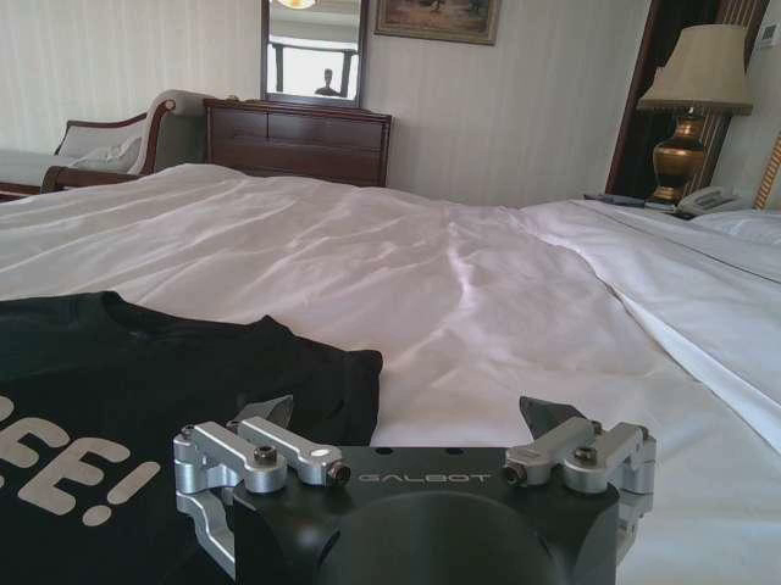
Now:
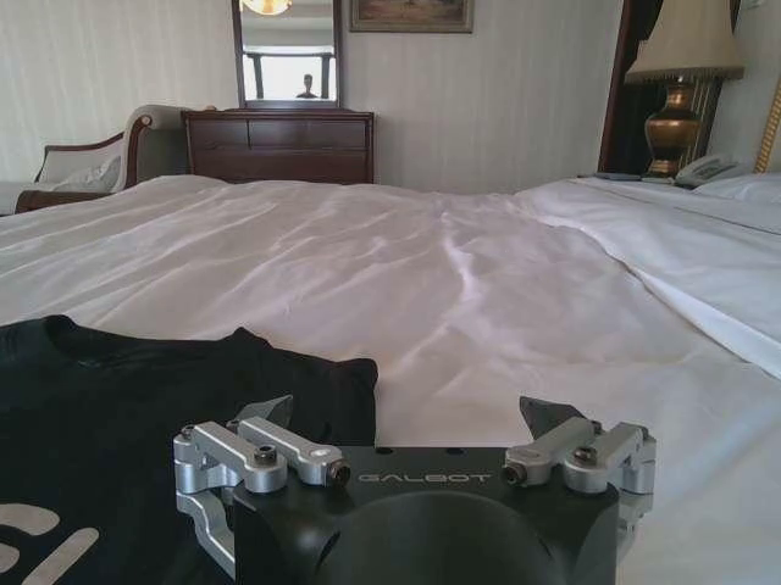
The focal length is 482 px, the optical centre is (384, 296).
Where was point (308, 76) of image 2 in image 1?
[328, 70]
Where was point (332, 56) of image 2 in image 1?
[354, 54]
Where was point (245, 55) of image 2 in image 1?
[270, 46]
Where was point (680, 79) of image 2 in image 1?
[690, 111]
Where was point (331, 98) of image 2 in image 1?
[350, 96]
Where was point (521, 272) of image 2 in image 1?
[516, 286]
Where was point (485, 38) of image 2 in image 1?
[506, 51]
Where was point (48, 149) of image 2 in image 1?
[69, 124]
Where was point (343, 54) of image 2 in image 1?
[366, 55]
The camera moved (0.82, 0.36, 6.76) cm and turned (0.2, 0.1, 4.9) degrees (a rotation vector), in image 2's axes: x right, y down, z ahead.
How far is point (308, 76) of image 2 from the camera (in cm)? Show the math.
In image 1: (328, 70)
Lens distortion: small
Corrected for the turn = (328, 70) rotated by (-0.2, -0.1, -4.9) degrees = (308, 78)
Shift in y = 78 − 76 = 2 px, too small to triangulate
Estimated depth ≈ 318.3 cm
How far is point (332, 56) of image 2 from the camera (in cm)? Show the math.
In image 1: (354, 54)
Lens distortion: small
Corrected for the turn = (354, 54) rotated by (-0.2, -0.1, -4.9) degrees = (333, 60)
Shift in y = 60 − 56 = 4 px, too small to triangulate
Estimated depth ≈ 313.5 cm
